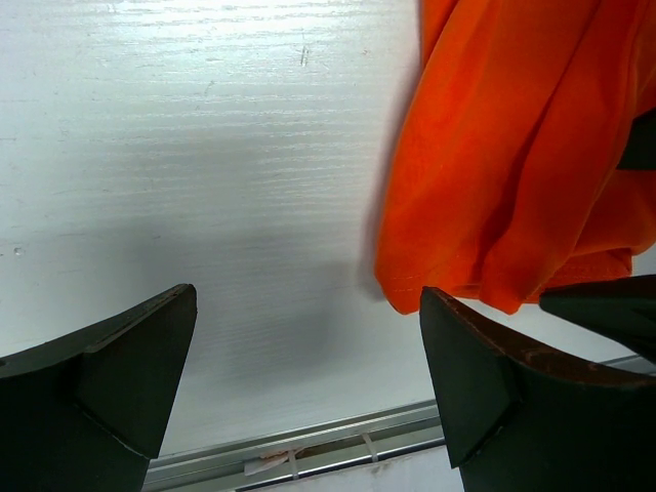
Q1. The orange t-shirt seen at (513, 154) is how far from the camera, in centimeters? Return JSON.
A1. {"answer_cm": 19.4}

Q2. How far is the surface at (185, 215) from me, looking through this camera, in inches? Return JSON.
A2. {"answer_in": 6.9}

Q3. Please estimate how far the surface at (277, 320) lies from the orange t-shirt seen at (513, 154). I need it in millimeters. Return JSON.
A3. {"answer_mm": 143}

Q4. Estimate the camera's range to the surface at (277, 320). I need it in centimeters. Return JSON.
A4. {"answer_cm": 20.8}

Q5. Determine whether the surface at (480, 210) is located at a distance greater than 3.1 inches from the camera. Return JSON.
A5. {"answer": true}

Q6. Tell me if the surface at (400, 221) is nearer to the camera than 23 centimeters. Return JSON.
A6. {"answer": true}

